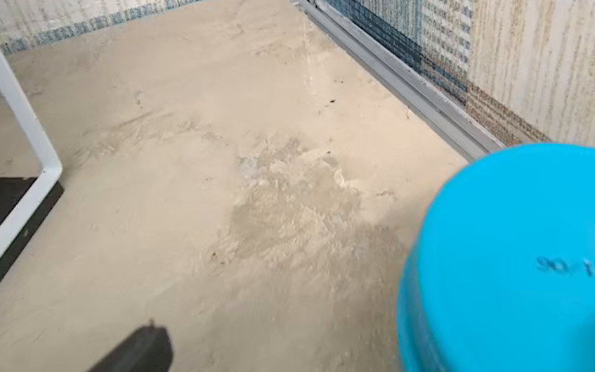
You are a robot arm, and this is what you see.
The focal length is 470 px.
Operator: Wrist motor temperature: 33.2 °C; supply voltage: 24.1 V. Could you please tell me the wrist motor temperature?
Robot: The wrist motor temperature is 33.2 °C.
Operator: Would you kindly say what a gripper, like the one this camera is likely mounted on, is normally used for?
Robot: It is normally used for grasping and holding objects.
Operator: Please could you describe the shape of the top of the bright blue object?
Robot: Its top looks round.
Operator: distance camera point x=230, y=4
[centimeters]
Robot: Roughly 49.7 centimetres.
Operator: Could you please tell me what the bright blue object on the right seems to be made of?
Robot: Most likely plastic.
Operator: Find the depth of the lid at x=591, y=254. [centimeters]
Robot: Roughly 11.5 centimetres.
